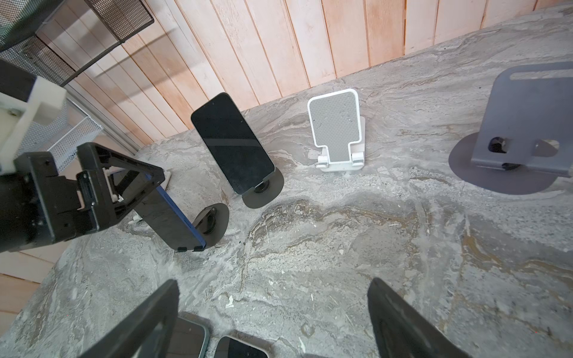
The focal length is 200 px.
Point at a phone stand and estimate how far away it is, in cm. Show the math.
Pixel: (259, 195)
Edge pixels: (247, 206), (282, 176)
Span in pixels = sqrt((282 - 247)**2 + (206 - 176)**2) = 46 px
True span ~ 7.9 cm
Distance = focal length * true span / span in pixels = 200 * 7.9 / 46 = 34.3 cm
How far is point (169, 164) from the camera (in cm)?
57.3
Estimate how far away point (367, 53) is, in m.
0.429
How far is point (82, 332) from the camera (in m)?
0.339
